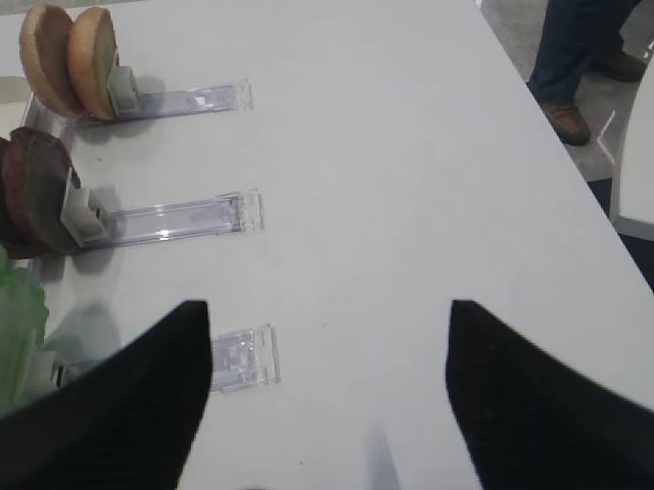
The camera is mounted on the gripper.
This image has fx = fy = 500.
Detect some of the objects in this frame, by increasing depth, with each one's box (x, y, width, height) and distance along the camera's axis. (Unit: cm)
1. white plastic block: [60, 172, 50, 76]; 36.5 cm
2. toy burger bun: [19, 5, 65, 112]; 38.5 cm
3. toy burger bun: [67, 7, 49, 112]; 40.2 cm
4. clear plastic rail: [83, 190, 180, 60]; 40.9 cm
5. clear plastic rail: [77, 81, 175, 47]; 48.9 cm
6. brown shoe: [540, 102, 51, 44]; 160.5 cm
7. brown shoe: [591, 50, 56, 33]; 175.4 cm

